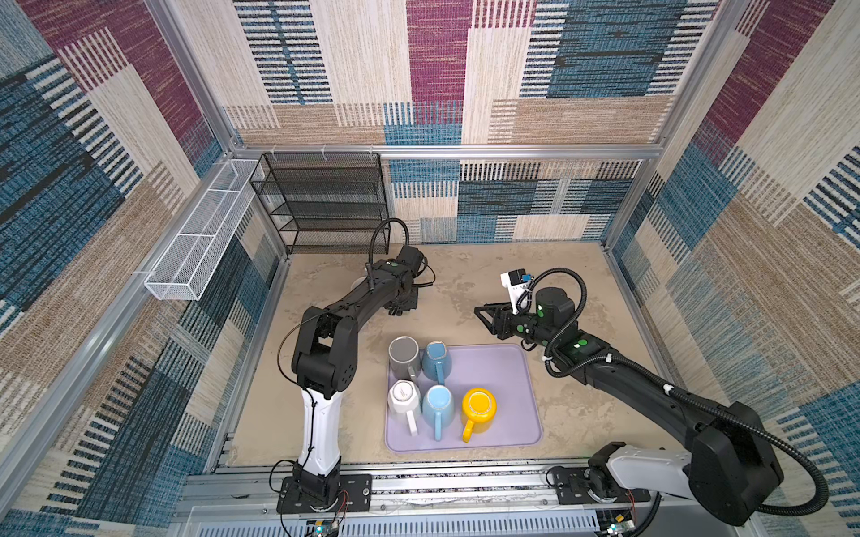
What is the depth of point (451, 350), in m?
0.98
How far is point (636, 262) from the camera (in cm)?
112.0
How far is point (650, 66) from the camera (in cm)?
81.9
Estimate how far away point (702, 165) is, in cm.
83.2
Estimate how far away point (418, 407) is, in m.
0.80
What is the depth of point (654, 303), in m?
1.03
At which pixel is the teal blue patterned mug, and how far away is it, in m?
(436, 363), 0.848 m
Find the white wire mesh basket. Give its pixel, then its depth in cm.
(190, 260), 73.4 cm
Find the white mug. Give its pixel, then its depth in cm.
(404, 401), 76.9 cm
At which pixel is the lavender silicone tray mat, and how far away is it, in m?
(489, 399), 0.782 m
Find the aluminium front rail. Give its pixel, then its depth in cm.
(238, 499), 75.8 cm
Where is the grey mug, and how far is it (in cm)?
(403, 352), 84.6 cm
